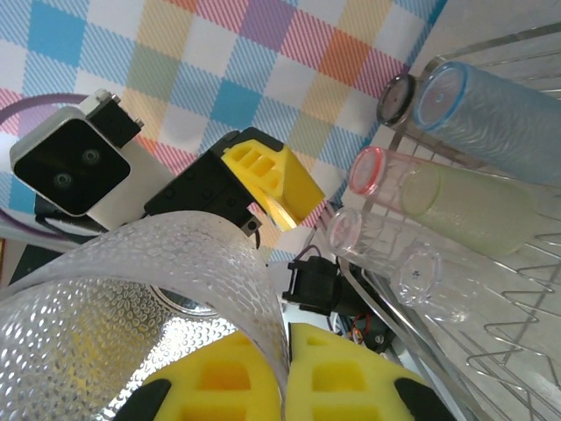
Prompt: Please report the distance between the lens and the pink-rimmed cup near (368, 171). Use a full sentence.
Response: The range from the camera to the pink-rimmed cup near (368, 171) is 15.5 inches.

Prompt: teleop here, will the green cup near (465, 206) fit between the pads at 6 inches open?
Response: yes

Prompt: Report the point-to-point distance between the pink-rimmed cup near (368, 171) and the light blue cup near (500, 105). Use a full sentence.
Response: The 3D distance between the pink-rimmed cup near (368, 171) and the light blue cup near (500, 105) comes to 5.5 inches.

